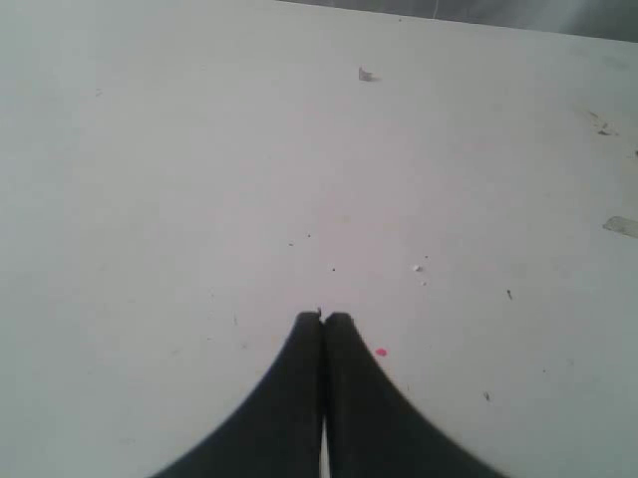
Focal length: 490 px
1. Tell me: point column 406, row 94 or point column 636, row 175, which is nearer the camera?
Point column 636, row 175
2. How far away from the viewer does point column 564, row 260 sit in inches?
Around 13.0 inches
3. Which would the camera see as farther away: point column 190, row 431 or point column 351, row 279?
Point column 351, row 279
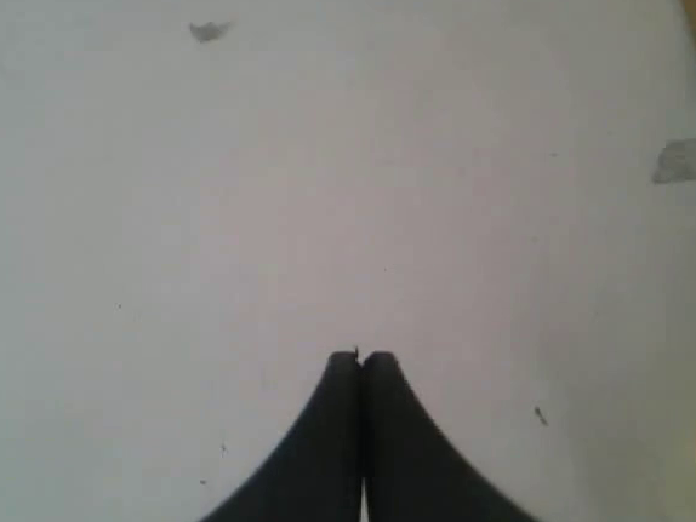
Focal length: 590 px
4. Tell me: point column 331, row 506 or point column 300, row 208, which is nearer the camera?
Point column 331, row 506
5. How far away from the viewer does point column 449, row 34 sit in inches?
Around 13.8 inches
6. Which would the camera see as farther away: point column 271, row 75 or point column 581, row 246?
Point column 271, row 75
